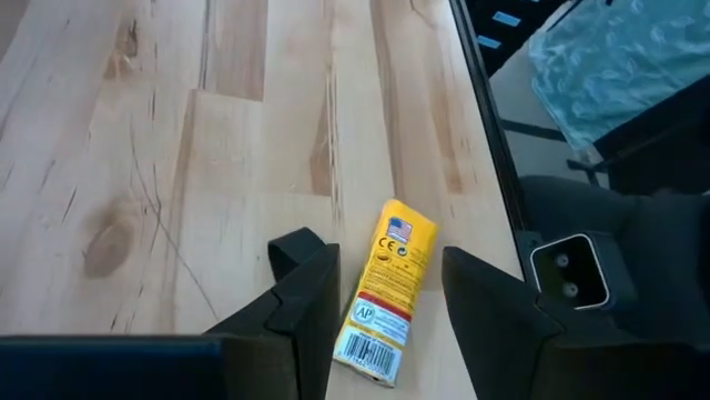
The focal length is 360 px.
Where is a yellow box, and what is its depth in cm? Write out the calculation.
Pixel: (386, 291)
Endpoints: (362, 373), (410, 206)
Apparent size = √((410 − 362)² + (373 − 206)²) = 174 px
Actual size ≈ 9.6 cm
Distance from the camera = focal length × actual size ÷ apparent size = 360 × 9.6 ÷ 174 = 19.9 cm
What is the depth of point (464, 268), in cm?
8.9
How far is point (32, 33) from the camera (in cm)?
19.6
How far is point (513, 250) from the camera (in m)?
0.258
